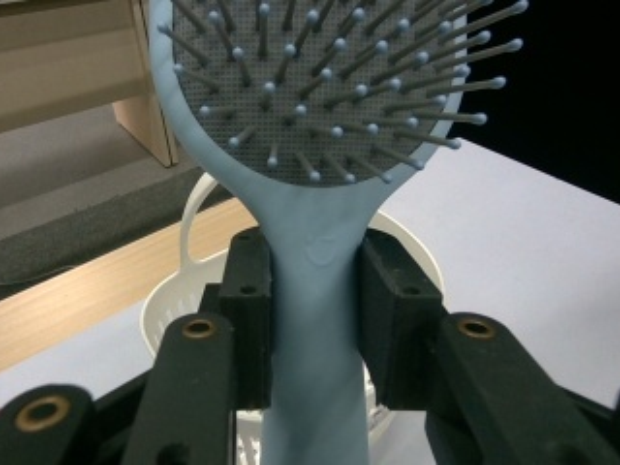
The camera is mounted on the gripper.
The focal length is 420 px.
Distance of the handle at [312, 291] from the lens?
~0.091 metres

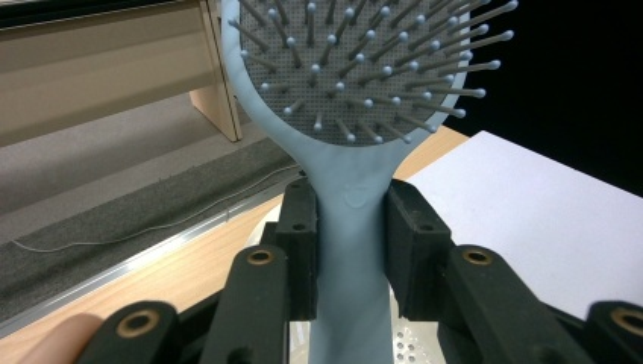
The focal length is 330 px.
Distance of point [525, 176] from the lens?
~0.417 metres

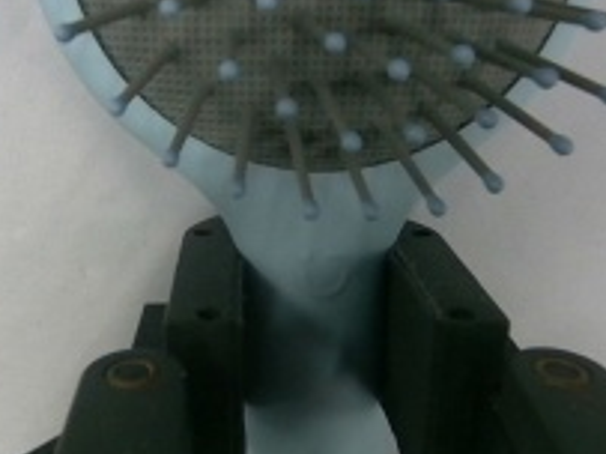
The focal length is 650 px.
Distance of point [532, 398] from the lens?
~0.069 metres

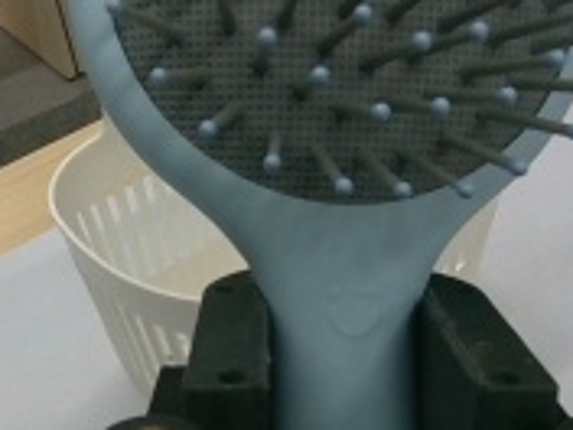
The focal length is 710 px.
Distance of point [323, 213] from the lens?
~0.089 metres

